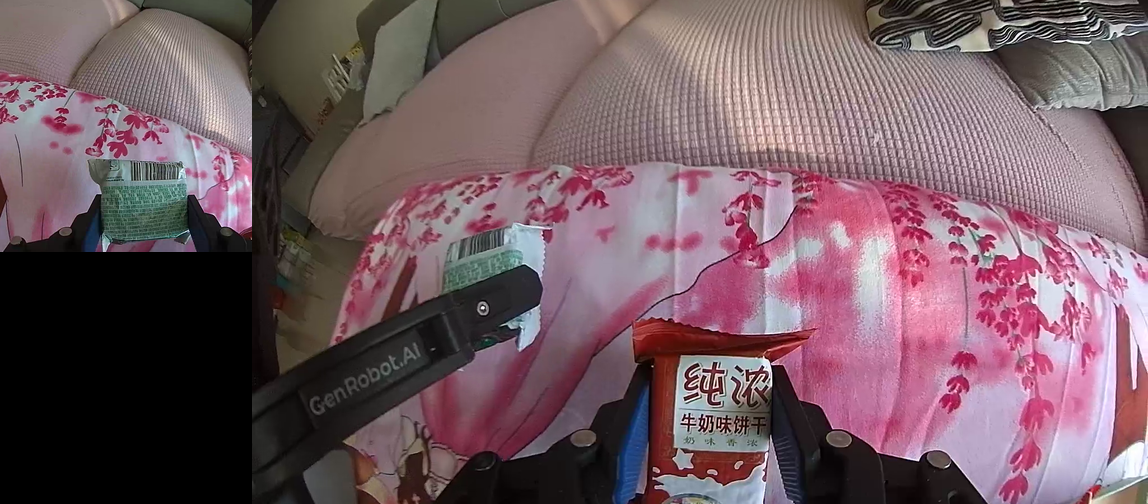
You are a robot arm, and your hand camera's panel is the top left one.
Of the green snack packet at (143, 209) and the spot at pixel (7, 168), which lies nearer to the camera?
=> Should be the green snack packet at (143, 209).
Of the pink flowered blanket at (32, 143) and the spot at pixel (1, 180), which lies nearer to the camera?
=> Should be the spot at pixel (1, 180).
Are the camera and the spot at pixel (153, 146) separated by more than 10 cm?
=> yes
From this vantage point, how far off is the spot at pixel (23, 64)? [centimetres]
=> 26.1 cm from the camera.
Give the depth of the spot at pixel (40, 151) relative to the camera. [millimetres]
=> Roughly 164 mm from the viewpoint.
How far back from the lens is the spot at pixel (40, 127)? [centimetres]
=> The depth is 18.0 cm.
